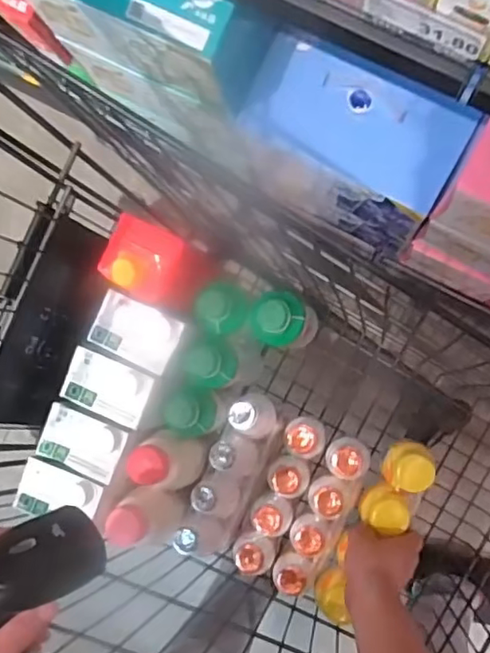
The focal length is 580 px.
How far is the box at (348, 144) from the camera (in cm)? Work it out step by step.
Edge pixels: (249, 92), (445, 189)
Actual size ≈ 31.5 cm
Size in pixels = √((445 − 249)² + (189 − 92)²) = 219 px
Distance from the camera = focal length × actual size / size in pixels = 580 × 31.5 / 219 = 83.4 cm
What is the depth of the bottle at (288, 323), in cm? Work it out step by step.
Edge pixels: (249, 322), (318, 322)
Actual size ≈ 7.8 cm
Size in pixels = 318 − 249 = 69 px
Distance from the camera = focal length × actual size / size in pixels = 580 × 7.8 / 69 = 65.6 cm
